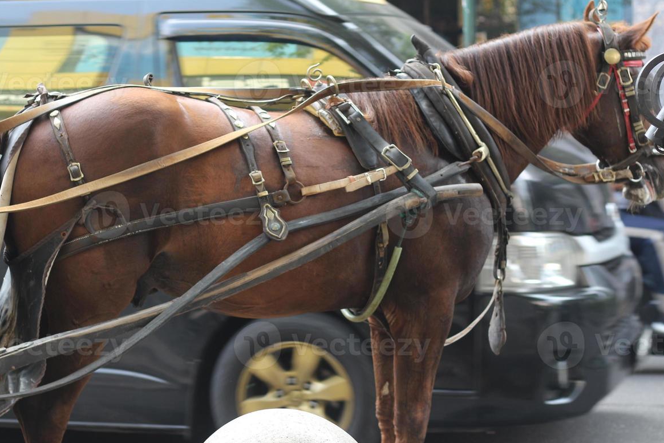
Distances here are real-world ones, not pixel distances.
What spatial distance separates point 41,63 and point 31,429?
10.2ft

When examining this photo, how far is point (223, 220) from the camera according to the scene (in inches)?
248

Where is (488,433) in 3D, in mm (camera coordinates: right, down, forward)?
(954, 1296, 10895)

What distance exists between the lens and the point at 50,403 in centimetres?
655

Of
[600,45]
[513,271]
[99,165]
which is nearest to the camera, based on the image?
[99,165]

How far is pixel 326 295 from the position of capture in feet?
22.4

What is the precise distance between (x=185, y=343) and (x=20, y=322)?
2.74 metres

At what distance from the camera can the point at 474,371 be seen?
872 cm

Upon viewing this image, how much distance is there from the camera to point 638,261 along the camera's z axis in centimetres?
1442

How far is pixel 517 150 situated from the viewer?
24.1 ft

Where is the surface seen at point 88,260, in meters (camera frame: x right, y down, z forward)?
(-0.84, 0.13, 6.13)

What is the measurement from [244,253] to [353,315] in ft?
4.15

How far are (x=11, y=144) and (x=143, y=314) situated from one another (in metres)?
0.75

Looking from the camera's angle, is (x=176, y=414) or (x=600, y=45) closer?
(x=600, y=45)

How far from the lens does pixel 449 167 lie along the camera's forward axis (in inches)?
270

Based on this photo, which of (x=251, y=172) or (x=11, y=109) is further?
(x=11, y=109)

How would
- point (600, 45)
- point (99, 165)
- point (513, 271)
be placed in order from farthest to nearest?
point (513, 271) → point (600, 45) → point (99, 165)

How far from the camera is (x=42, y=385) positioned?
645 centimetres

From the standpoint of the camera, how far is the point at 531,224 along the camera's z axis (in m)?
9.01

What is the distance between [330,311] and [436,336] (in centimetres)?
148

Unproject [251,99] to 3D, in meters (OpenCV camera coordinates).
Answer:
(-0.33, -0.51, 7.35)

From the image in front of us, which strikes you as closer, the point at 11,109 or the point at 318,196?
the point at 318,196

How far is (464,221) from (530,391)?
1.95m
